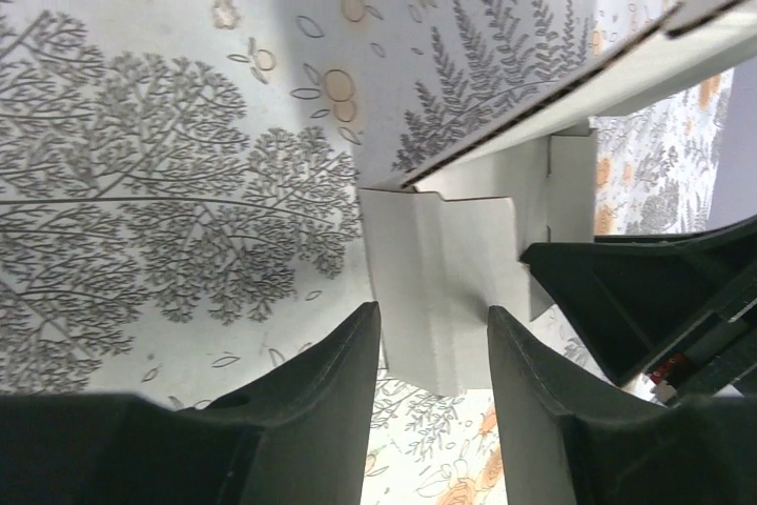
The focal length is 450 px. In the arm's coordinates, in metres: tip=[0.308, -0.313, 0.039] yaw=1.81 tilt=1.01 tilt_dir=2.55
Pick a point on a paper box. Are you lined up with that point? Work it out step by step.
Paper box: at (438, 213)
Where the gripper would land if it went straight down: (436, 314)
Gap right in the picture ≈ -0.010 m
Gap up in the picture ≈ 0.036 m
Picture right, in the arm's axes = (cos(yaw), sin(yaw)) = (cos(1.81), sin(1.81)) = (-0.237, 0.972)
Picture up, in the arm's axes = (-sin(yaw), cos(yaw)) = (-0.972, -0.237)
Move = gap right · picture right + gap up · picture up = -0.010 · (-0.237, 0.972) + 0.036 · (-0.972, -0.237) = (-0.033, -0.018) m
Target = tip + move = (0.308, -0.313) + (-0.033, -0.018) = (0.275, -0.331) m
Distance to move = √((-0.033)² + (-0.018)²) = 0.038 m
Lined up (within 0.02 m)? 0.038 ≥ 0.02, so no
